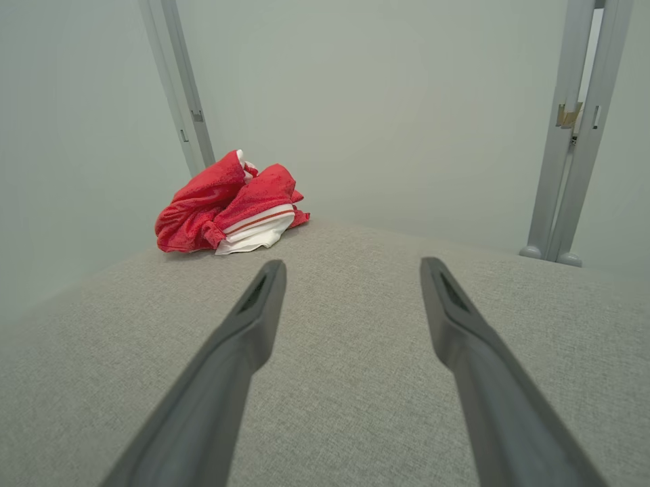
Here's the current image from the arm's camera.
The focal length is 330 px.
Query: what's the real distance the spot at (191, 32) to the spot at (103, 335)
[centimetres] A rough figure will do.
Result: 94 cm
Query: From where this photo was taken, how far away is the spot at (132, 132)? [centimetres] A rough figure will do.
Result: 89 cm
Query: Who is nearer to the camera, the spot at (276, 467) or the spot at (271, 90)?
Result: the spot at (276, 467)
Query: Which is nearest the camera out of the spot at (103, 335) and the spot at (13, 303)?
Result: the spot at (103, 335)
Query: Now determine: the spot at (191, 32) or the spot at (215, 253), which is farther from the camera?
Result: the spot at (191, 32)
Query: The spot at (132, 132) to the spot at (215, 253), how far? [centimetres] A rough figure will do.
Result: 64 cm
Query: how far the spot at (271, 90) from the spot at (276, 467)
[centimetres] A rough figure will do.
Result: 86 cm
